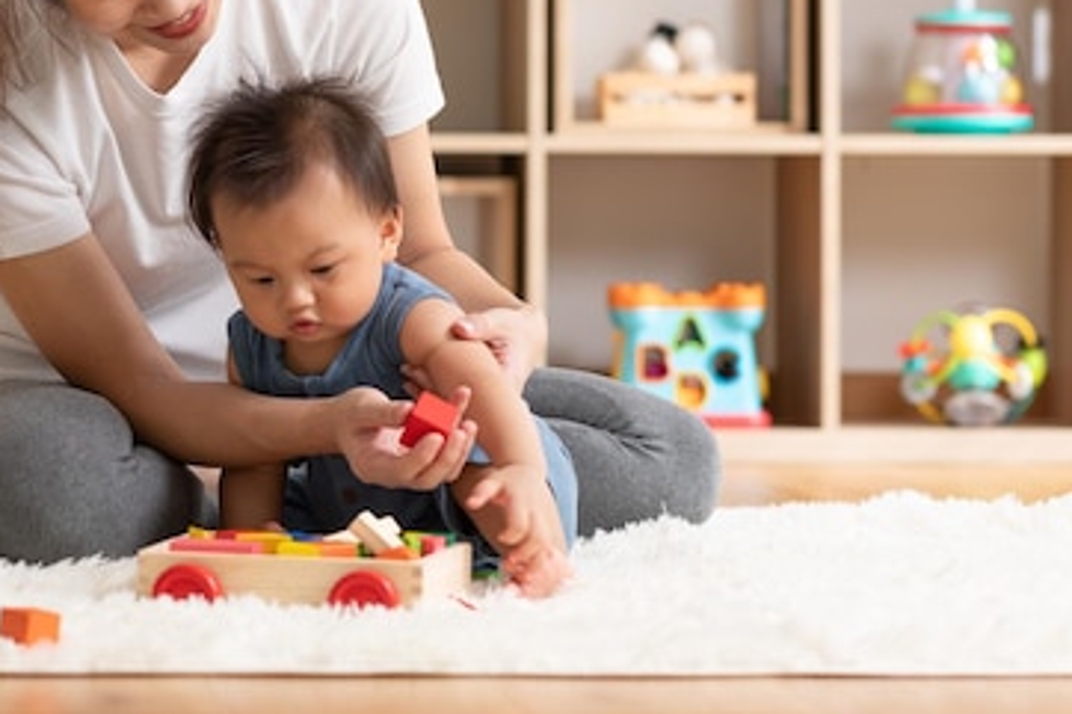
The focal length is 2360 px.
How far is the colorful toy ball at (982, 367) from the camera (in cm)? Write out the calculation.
Edge pixels: (900, 367), (1048, 367)
True size: about 21.8 cm
Apparent size = 1048 - 900 = 148 px
Depth = focal length * true size / apparent size = 2360 * 21.8 / 148 = 347.6 cm
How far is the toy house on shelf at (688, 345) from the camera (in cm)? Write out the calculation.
Edge pixels: (608, 319), (764, 319)
True size: about 22.9 cm
Apparent size = 764 - 608 = 156 px
Depth = focal length * true size / apparent size = 2360 * 22.9 / 156 = 346.4 cm
